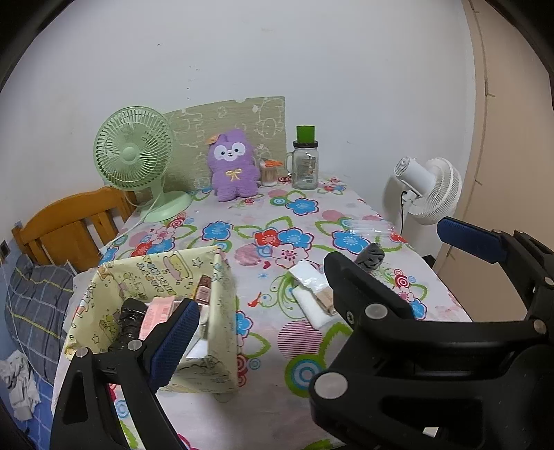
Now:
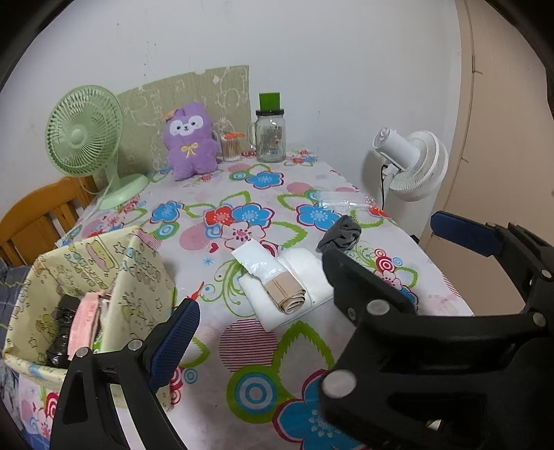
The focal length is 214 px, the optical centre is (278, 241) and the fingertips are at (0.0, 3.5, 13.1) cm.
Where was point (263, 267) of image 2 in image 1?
[314, 281]
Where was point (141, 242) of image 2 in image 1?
[221, 259]
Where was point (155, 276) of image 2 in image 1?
[229, 286]
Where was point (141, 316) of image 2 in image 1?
[227, 315]
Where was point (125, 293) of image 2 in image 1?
[220, 297]
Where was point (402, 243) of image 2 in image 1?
[416, 264]
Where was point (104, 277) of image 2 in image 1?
[175, 285]
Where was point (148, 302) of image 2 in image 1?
[228, 305]
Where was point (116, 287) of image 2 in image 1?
[212, 293]
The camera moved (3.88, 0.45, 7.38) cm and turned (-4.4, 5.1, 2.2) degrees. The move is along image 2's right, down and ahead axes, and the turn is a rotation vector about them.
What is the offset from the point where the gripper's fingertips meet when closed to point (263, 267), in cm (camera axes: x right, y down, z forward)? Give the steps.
In image 1: (314, 281)
Lens distortion: small
With the camera's turn undone = (314, 281) rotated by (4.4, -5.1, -2.2) degrees = (296, 263)
Shift in x = 296 - 263 = 33 px
Pixels from centre = 296 - 278 = 18 px
Depth = (focal length · move right - pixels from centre · move ahead) / shift = (214 · 3.88 - 18 · 7.38) / 33 = (830.32 - 132.84) / 33 = 697.48 / 33 = 21.1 cm
Right of the camera = (x - centre x) · depth / focal length = (263 - 278) · 21.1 / 214 = -1.5 cm
Down from the camera = (y - centre y) · depth / focal length = (267 - 241) · 21.1 / 214 = 2.6 cm
Offset = (right, down, depth) - fingertips = (-1.5, 2.6, 21.1) - (0.0, 3.5, 13.1) = (-1.5, -0.9, 8.0) cm
Between the fingers? no
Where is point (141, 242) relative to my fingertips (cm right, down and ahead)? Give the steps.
In image 1: (221, 259)
Lens distortion: too large to triangulate
Depth ≈ 16.8 cm
Right of the camera ≈ -12.8 cm
Down from the camera ≈ 0.0 cm
Offset = (right, down, depth) - fingertips = (-12.8, 0.0, 16.8) - (0.0, 3.5, 13.1) = (-12.8, -3.5, 3.7) cm
Between the fingers? no
